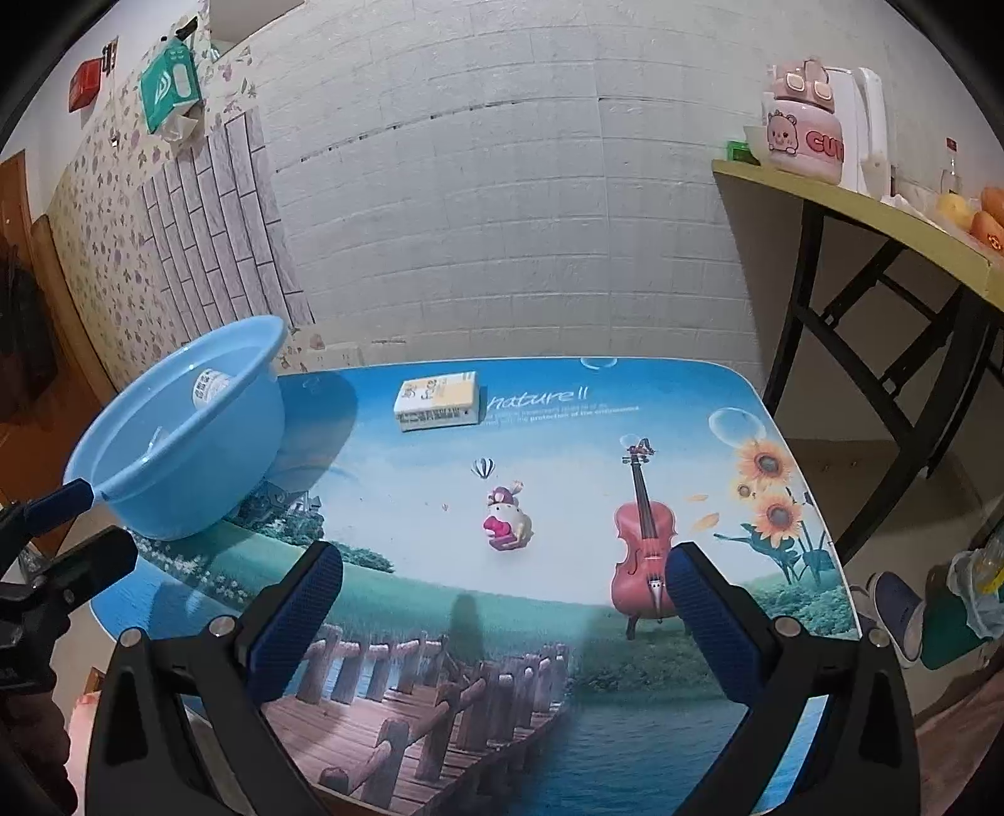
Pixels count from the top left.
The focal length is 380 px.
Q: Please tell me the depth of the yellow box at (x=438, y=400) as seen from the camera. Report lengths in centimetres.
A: Roughly 28.5 centimetres from the viewpoint.
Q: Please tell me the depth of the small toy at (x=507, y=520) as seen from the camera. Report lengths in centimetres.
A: Roughly 19.8 centimetres from the viewpoint.
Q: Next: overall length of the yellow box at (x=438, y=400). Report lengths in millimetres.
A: I'd put the yellow box at (x=438, y=400) at 68 millimetres.
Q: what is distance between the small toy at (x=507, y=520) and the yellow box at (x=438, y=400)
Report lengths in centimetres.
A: Approximately 12.2 centimetres.
